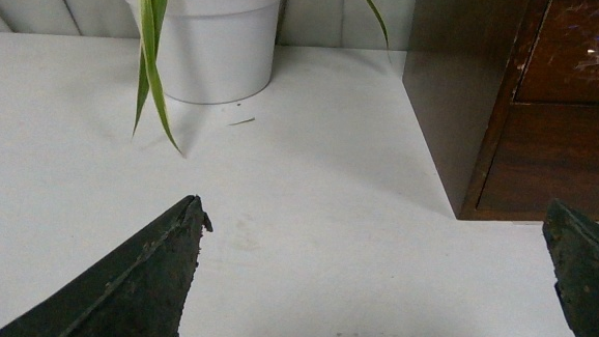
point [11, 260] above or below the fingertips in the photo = below
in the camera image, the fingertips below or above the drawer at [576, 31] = below
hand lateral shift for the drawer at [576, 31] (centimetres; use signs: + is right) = 14.0
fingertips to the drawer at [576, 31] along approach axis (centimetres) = 16.9
